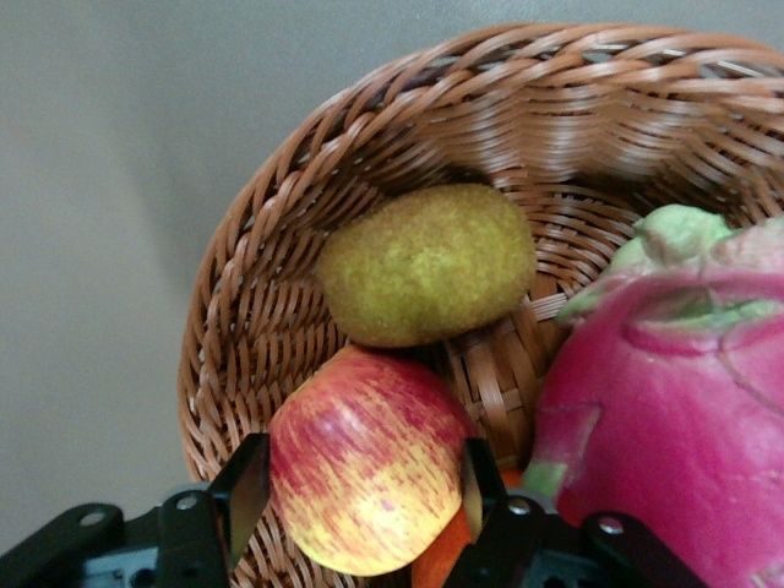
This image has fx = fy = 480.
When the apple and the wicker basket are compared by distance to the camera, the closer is the apple.
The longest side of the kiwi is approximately 66mm.
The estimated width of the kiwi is 45mm.
